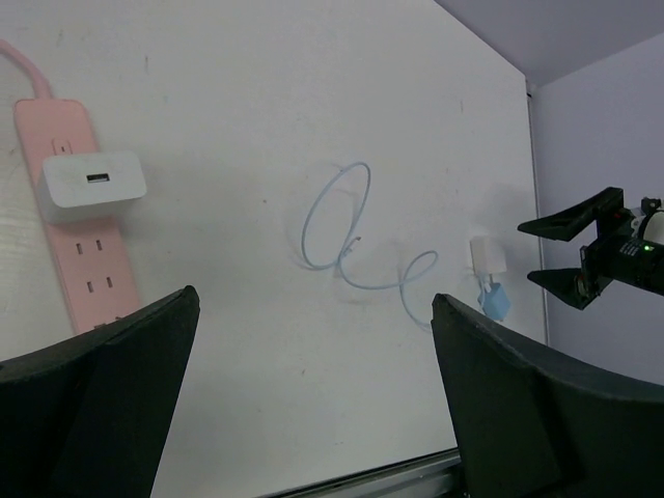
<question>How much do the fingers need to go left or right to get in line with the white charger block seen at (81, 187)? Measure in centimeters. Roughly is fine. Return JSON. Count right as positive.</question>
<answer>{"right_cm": -14}</answer>
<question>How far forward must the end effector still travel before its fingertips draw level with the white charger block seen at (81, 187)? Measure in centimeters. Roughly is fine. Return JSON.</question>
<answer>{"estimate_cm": 10}</answer>
